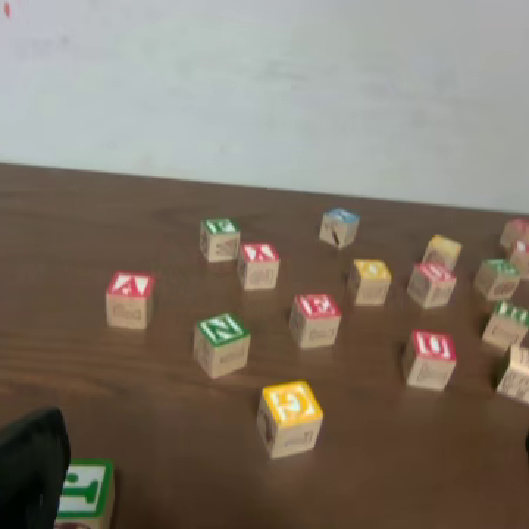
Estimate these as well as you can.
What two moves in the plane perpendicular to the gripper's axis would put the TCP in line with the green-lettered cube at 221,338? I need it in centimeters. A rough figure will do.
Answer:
left: 5 cm, down: 12 cm
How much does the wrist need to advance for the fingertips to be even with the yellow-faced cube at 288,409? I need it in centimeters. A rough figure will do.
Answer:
15 cm
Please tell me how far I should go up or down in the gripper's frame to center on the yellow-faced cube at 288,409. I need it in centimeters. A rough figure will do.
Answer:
down: 13 cm
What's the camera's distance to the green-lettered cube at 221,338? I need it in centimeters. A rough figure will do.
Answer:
33 cm
